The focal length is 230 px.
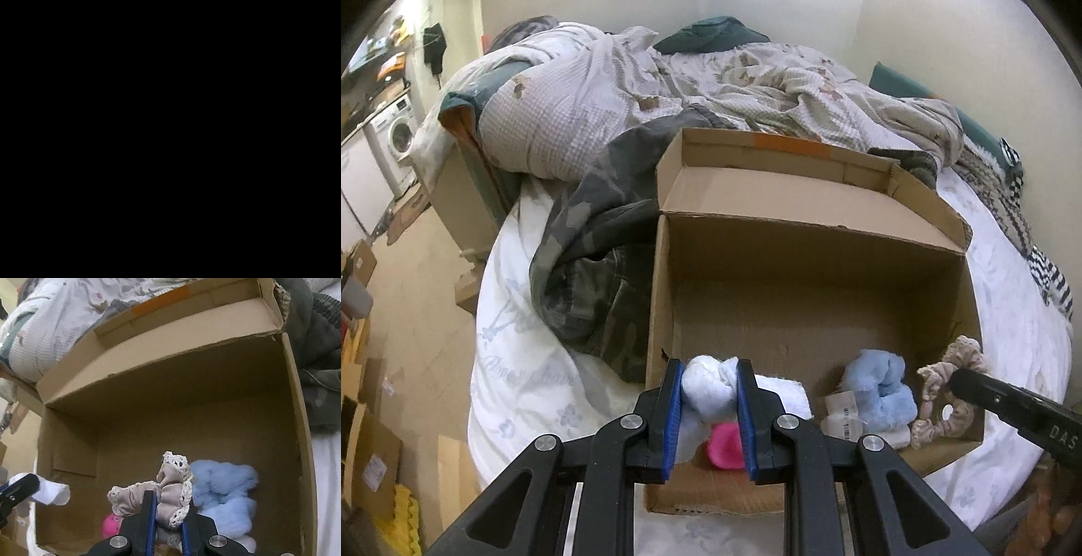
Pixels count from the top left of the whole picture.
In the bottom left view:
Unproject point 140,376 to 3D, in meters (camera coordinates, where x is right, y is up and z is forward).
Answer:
(-0.029, 0.038, 0.211)

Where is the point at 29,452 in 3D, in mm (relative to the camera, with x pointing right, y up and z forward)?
(-1082, -247, 1489)

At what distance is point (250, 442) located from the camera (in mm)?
229

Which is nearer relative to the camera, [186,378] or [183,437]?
[186,378]

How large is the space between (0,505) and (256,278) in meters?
0.382

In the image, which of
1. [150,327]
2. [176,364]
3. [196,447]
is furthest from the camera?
[150,327]

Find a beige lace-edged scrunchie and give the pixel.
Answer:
(170, 491)

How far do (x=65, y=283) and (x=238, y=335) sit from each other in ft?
2.421

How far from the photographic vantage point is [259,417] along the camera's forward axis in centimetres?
23.3

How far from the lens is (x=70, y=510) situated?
265 mm

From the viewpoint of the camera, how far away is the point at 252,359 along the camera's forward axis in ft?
0.583

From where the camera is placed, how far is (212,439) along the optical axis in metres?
0.253

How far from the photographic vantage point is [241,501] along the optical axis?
17.8cm

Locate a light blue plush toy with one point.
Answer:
(225, 495)

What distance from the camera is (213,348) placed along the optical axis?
0.553 ft

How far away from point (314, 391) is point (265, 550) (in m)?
0.166

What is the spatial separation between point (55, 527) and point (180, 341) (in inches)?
10.24

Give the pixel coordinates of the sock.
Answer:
(51, 493)

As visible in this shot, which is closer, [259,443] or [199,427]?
[259,443]

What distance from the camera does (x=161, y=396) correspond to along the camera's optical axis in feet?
0.827
